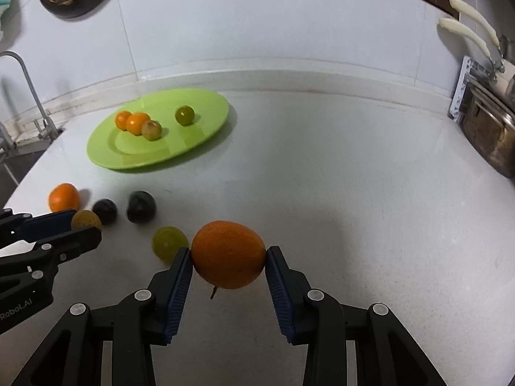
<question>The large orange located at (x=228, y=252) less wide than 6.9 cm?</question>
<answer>Yes.</answer>
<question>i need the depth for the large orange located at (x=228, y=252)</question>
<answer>The large orange located at (x=228, y=252) lies at roughly 10.0 cm from the camera.</answer>
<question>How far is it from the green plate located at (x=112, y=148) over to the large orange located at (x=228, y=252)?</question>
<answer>A string stretched from the green plate located at (x=112, y=148) to the large orange located at (x=228, y=252) would measure 25.8 cm.</answer>
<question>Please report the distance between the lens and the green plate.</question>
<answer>The camera sees the green plate at a depth of 28.1 cm.</answer>
